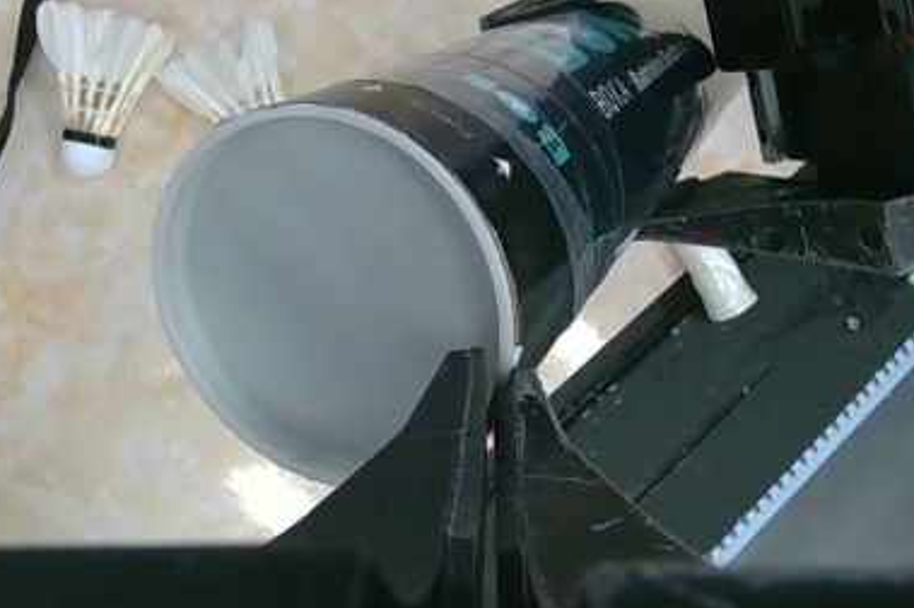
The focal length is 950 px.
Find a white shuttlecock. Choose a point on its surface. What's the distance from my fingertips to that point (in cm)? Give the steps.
Where the fingertips would meet: pixel (488, 388), depth ≈ 14.9 cm
White shuttlecock: pixel (109, 54), depth ≈ 45.7 cm
Ahead = object depth − fingertip depth = 45.7 − 14.9 = 30.8 cm
Right of the fingertips ≈ -18.3 cm
Down from the fingertips ≈ -12.3 cm
Total distance = √(ahead² + right² + down²) = √(30.8² + (-18.3)² + (-12.3)²) = 37.9 cm
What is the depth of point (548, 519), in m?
0.086
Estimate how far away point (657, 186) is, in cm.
23.6
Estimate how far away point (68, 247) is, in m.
0.484
